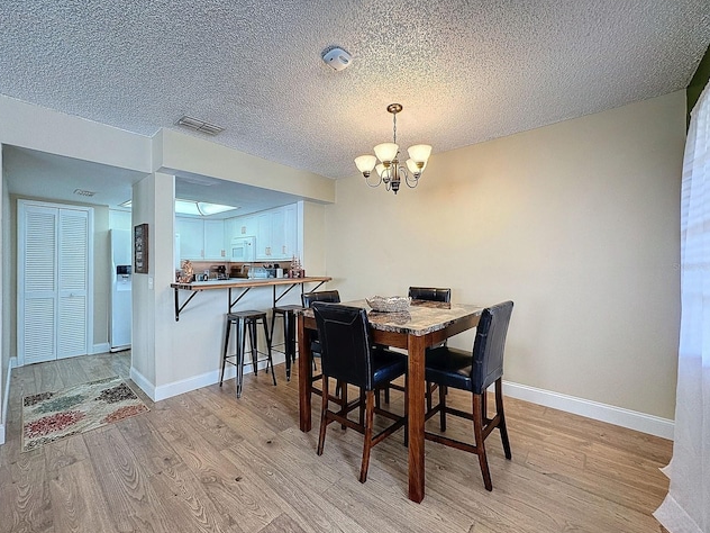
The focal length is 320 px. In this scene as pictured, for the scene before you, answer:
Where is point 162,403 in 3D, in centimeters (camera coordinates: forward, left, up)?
(291, 176, -124)

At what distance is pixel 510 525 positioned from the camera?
5.01 ft

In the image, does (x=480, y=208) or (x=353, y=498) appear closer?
(x=353, y=498)

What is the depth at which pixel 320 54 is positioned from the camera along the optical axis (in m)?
1.82

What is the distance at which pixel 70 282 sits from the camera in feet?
14.1

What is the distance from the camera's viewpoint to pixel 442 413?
2.34m

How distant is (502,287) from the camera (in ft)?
9.90

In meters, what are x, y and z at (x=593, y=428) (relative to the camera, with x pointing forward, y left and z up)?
(2.40, -1.81, -1.23)

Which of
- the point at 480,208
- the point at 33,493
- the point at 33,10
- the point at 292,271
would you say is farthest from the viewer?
the point at 292,271

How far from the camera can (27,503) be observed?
1.70m

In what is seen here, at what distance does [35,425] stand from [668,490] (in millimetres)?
4224

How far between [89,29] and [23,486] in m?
2.52

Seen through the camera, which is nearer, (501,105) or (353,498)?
(353,498)

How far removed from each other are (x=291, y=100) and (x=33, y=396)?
12.0ft

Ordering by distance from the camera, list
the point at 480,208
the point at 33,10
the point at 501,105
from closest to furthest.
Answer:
the point at 33,10 < the point at 501,105 < the point at 480,208

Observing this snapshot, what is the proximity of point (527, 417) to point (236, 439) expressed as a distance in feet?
7.47

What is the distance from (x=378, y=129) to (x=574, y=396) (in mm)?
2830

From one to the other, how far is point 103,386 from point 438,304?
3481 millimetres

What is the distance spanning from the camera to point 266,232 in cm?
502

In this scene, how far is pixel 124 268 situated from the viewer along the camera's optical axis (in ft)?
15.1

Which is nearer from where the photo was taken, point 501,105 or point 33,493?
point 33,493

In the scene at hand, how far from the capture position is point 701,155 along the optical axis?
1605mm

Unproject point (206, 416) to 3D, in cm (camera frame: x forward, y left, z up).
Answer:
(265, 124, -125)
